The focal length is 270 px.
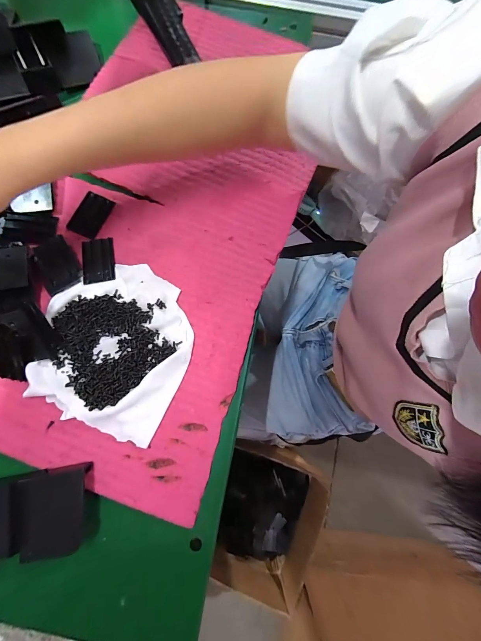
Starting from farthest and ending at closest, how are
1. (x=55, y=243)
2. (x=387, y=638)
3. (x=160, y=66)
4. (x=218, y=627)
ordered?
(x=218, y=627)
(x=387, y=638)
(x=160, y=66)
(x=55, y=243)

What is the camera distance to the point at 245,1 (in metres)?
0.423

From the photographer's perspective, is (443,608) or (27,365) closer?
(27,365)

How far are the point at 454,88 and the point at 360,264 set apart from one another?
161 millimetres

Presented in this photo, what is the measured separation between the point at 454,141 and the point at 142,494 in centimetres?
38.9

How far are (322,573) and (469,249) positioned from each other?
0.837 meters

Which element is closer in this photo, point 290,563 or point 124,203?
point 124,203

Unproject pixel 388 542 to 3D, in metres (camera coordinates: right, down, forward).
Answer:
(0.483, 0.723, 0.876)

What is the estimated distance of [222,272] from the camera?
322 millimetres

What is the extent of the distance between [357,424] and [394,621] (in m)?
0.487

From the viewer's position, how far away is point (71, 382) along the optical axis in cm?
28.8

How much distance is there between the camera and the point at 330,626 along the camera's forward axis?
53.7 centimetres

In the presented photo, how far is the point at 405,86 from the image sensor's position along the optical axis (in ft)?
0.608

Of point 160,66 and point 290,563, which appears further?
point 290,563

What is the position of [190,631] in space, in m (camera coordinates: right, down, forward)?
(-0.046, 0.286, 0.244)

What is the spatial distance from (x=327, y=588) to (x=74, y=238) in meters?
0.872

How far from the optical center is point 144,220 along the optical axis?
33.5cm

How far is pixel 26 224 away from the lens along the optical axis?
322 mm

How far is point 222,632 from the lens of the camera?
86.9 cm

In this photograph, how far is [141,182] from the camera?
345 mm

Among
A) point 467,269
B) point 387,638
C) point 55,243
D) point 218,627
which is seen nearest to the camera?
point 467,269

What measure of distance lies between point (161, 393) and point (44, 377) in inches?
4.85

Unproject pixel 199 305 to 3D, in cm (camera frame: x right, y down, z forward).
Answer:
(-4.7, -1.6, 31.3)
